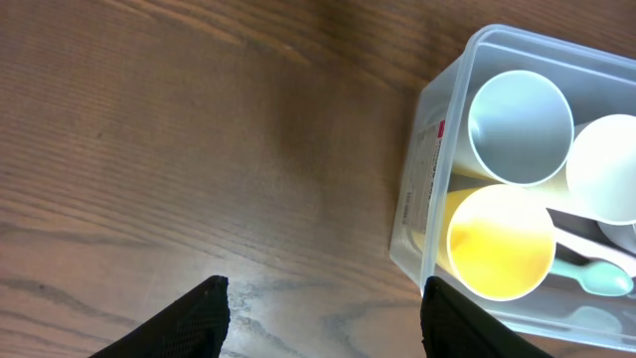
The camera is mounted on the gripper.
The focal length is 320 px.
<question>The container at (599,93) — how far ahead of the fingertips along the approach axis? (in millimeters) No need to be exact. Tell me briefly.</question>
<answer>Approximately 165 mm.</answer>
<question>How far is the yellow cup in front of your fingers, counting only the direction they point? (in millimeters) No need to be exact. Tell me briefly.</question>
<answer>129 mm from the fingertips.</answer>
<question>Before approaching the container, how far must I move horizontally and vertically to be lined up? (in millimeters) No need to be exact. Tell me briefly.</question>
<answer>Just 203 mm to the right and 26 mm up.</answer>
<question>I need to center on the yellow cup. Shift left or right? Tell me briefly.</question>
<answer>I'd say right.</answer>
